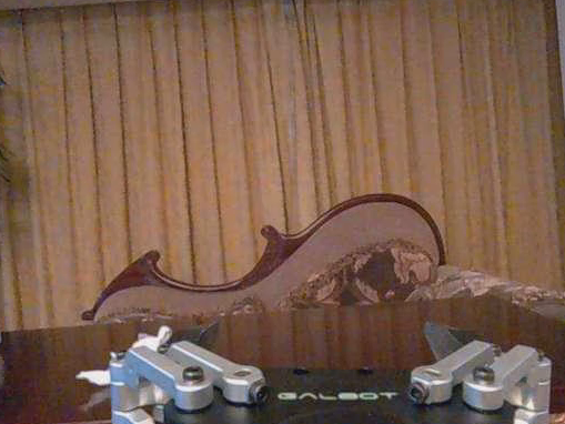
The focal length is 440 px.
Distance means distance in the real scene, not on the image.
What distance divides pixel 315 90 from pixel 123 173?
123.1cm

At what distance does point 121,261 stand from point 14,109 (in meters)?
1.091

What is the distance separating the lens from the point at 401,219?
6.522 ft

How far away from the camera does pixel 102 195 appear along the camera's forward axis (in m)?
2.601

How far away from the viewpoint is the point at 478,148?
2.544 metres

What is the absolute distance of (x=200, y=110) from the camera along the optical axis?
259.0 cm

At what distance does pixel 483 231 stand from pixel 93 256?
2326 mm

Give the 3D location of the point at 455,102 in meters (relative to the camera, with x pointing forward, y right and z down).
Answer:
(2.559, 1.031, -0.650)

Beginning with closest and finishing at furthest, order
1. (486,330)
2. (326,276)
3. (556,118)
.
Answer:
(486,330) → (326,276) → (556,118)

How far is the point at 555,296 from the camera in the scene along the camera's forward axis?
1.126 meters

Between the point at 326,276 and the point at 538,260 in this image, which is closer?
the point at 326,276

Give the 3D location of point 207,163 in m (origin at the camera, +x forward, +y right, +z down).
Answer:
(2.583, -0.439, -0.281)

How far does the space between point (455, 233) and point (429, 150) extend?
1.714 ft

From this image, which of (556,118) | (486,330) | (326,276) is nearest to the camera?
(486,330)

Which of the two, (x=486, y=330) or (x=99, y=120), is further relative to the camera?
(x=99, y=120)

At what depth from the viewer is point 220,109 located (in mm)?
2586

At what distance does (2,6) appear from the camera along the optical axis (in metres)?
2.498

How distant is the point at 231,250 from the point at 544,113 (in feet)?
6.669

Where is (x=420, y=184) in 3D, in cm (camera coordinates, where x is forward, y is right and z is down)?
(255.4, 81.9, -16.1)

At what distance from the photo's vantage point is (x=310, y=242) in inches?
79.72

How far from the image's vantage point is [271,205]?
8.321 ft

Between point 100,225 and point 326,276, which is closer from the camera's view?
point 326,276

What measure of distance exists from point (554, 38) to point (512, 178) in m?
0.862
